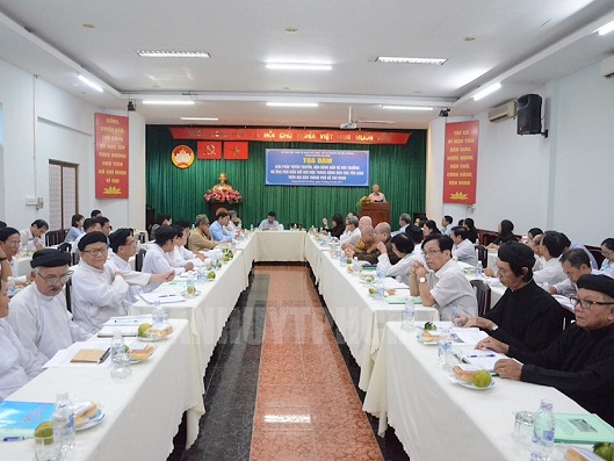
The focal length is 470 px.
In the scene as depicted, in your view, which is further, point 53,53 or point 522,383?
point 53,53

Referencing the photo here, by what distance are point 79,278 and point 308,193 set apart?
10323 millimetres

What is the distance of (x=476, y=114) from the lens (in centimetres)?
1020

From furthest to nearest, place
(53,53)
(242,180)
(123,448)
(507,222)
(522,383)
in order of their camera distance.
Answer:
(242,180)
(507,222)
(53,53)
(522,383)
(123,448)

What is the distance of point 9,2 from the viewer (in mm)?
4927

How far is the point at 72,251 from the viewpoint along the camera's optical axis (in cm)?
619

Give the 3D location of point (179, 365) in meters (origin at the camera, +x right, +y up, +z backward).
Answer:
(-0.70, -0.74, -2.58)

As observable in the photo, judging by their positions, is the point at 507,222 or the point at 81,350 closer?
the point at 81,350

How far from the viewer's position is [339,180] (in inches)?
517

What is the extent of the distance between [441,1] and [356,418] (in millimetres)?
4043

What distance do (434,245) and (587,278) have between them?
139 centimetres

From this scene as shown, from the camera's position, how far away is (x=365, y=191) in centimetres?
1328

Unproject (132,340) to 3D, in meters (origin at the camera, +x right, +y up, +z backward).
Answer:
(-0.90, -0.57, -2.43)

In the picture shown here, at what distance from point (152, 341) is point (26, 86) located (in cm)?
643

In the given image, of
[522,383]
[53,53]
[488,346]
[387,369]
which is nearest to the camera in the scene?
[522,383]

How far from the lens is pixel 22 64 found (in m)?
6.70

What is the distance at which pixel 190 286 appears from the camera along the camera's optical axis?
3.66 m

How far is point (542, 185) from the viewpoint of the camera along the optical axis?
766 centimetres

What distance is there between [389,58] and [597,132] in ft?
9.78

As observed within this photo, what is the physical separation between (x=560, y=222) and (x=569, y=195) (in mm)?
448

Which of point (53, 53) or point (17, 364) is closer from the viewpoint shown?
point (17, 364)

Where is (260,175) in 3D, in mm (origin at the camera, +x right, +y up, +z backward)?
(-1302, 1525, -13186)

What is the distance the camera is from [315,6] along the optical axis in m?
4.92
